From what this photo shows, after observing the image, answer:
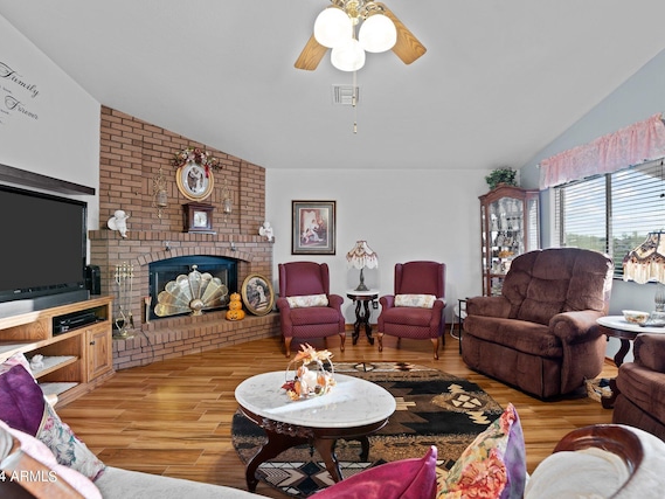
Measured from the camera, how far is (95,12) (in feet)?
8.78

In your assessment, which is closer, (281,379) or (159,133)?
(281,379)

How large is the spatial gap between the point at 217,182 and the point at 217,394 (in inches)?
111

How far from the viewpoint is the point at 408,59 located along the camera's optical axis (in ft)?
6.97

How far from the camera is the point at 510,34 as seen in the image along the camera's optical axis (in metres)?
2.86

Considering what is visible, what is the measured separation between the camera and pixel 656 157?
3.07m

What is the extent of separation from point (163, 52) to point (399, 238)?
3.63 meters

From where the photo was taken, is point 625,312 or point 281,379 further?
point 625,312

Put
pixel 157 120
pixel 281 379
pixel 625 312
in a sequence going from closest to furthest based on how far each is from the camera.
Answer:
pixel 281 379, pixel 625 312, pixel 157 120

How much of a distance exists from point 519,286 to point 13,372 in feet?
12.2

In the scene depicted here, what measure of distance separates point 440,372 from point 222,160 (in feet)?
11.9

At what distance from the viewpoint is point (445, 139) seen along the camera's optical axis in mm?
4641

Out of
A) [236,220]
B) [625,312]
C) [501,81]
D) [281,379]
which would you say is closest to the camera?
[281,379]

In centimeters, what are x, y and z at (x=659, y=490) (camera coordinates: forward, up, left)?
(46, -29, -40)

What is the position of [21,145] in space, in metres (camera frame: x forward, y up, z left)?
(2.96, 0.77, 2.30)

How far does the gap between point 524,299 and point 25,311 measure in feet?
13.0

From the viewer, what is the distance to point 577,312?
2.98 metres

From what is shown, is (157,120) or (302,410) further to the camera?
(157,120)

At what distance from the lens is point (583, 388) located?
303 centimetres

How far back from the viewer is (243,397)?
6.48 ft

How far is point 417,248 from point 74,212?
405 cm

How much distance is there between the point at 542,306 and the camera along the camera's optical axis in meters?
3.40

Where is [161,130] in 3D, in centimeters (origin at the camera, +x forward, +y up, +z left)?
(437, 133, 190)
